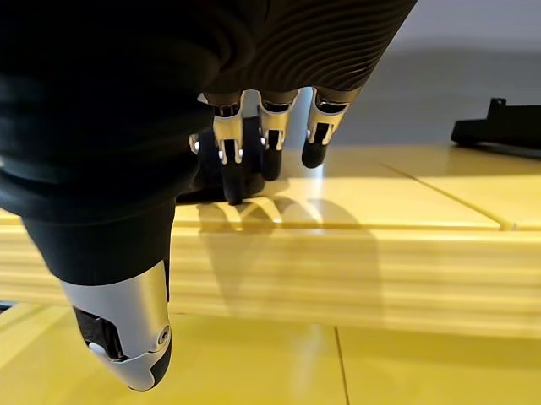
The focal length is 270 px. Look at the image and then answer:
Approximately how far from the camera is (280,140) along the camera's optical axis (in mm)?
172

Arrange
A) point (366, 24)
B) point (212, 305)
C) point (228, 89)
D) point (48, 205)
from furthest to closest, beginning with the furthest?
point (212, 305), point (228, 89), point (366, 24), point (48, 205)

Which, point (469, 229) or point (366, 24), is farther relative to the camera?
point (469, 229)

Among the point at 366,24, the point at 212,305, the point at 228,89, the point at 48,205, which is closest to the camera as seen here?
the point at 48,205

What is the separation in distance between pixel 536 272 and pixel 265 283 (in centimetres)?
10.5

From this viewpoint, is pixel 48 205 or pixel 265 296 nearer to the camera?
pixel 48 205

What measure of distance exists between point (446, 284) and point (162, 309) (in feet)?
0.36

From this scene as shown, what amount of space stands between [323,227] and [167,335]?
74 millimetres

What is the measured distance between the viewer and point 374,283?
11.4cm

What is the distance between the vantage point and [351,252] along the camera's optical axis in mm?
112

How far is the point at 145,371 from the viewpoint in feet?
0.27

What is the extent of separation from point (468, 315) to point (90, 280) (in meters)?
0.14

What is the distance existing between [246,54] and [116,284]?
64mm

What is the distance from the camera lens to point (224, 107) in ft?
0.45

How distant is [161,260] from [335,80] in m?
0.08

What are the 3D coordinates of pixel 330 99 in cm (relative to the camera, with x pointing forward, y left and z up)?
(12.5, -3.4, 5.5)

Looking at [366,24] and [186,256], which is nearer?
[366,24]

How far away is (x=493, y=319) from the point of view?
4.36 inches

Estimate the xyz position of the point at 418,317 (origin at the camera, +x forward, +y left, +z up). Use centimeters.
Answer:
(11.5, -6.9, -4.4)

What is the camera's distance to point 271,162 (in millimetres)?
183

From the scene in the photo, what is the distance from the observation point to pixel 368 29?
0.07 metres

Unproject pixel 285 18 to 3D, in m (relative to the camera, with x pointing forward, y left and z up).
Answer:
(0.068, -0.007, 0.050)

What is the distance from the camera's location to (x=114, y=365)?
0.08m
